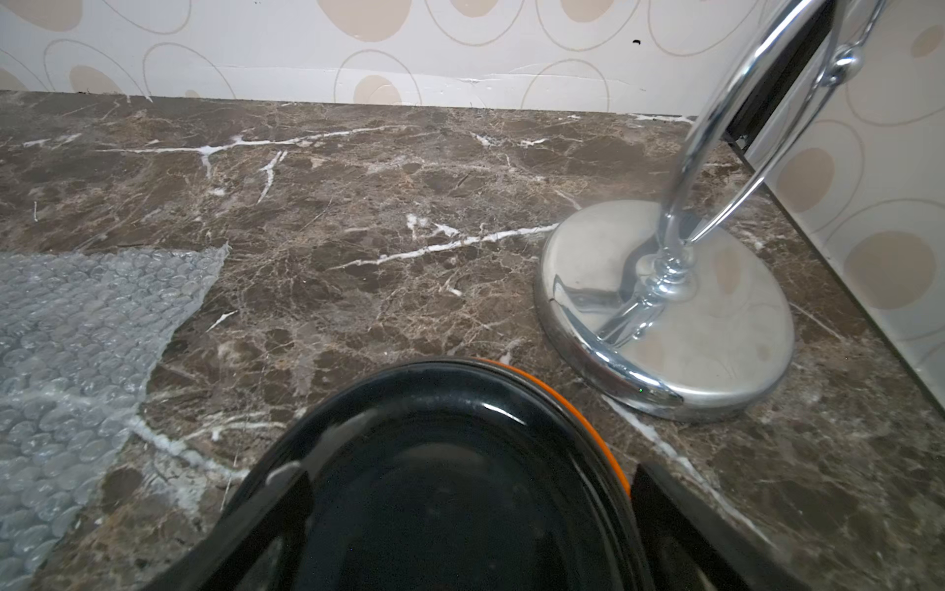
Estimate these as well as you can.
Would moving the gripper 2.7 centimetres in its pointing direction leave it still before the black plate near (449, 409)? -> yes
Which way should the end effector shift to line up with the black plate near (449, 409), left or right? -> left
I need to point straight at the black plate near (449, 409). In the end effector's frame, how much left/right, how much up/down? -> 1.1 centimetres left; 2.9 centimetres down
